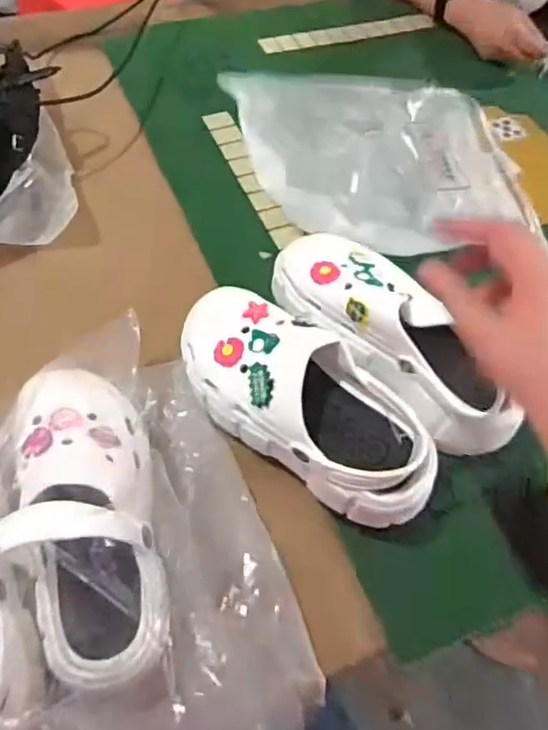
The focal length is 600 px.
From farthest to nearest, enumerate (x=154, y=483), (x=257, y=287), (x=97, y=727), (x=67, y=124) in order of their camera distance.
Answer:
(x=67, y=124), (x=257, y=287), (x=154, y=483), (x=97, y=727)

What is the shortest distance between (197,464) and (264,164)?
0.365m

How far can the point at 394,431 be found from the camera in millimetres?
531

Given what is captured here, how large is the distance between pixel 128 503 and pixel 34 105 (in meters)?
0.463

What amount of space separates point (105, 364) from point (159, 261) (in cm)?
32.9

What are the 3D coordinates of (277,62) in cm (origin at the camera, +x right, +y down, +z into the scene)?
(0.8, -46.9, 88.0)

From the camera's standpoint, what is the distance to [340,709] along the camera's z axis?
65.7 centimetres

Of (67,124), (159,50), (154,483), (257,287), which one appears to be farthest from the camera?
(159,50)

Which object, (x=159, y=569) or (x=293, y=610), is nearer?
(x=159, y=569)

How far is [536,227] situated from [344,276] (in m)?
0.323

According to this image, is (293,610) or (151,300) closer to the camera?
(293,610)

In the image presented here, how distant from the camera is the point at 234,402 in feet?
1.749

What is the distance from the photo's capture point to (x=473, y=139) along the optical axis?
32.59 inches

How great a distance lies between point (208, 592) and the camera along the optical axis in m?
0.527

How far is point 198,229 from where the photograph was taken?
691 millimetres

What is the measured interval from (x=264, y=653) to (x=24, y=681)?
0.589 feet

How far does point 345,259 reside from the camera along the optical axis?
59.7 cm

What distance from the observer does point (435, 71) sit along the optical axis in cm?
93.4

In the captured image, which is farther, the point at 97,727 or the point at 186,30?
the point at 186,30

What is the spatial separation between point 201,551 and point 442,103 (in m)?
0.672

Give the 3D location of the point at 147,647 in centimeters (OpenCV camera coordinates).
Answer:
(-9.2, 19.3, 45.9)

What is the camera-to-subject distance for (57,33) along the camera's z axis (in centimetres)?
97.0

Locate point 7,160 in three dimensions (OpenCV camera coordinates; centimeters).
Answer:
(-30.3, -23.1, 63.0)
